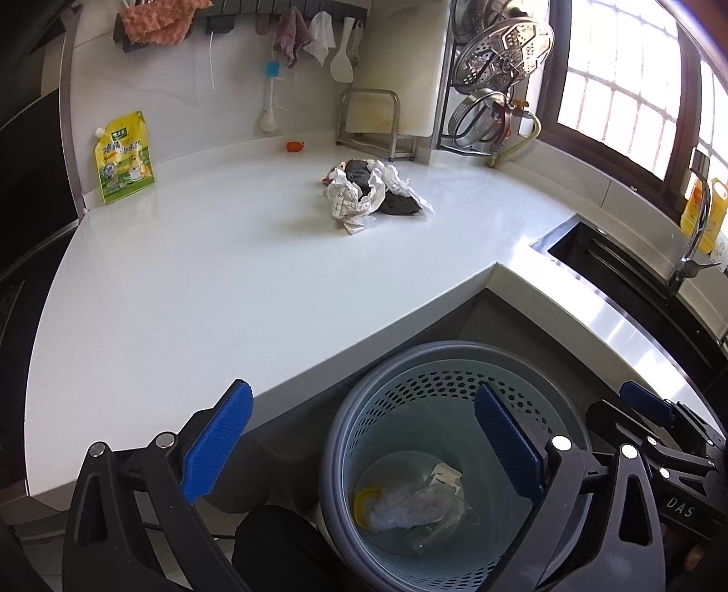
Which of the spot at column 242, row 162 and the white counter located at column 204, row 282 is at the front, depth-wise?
white counter located at column 204, row 282
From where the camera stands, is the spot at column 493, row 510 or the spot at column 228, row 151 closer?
spot at column 493, row 510
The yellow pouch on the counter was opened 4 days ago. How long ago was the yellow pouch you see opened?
4 days ago
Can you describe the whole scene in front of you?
I see a kitchen with a curved white counter that holds a yellow pouch, a small orange item and a crumpled heap of white and dark material. A dark sink sits by a barred window on the right, and utensils and cloths hang from a rail along the back wall. Below the counter is a grey-blue bin with some rubbish in it, and black gripper jaws with blue pads are in the foreground.
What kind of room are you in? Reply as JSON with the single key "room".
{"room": "kitchen"}
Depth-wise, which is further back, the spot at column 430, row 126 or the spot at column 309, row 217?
spot at column 430, row 126
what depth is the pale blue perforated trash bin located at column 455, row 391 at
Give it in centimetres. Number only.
32
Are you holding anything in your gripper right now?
No, nothing is held between my gripper's jaws.
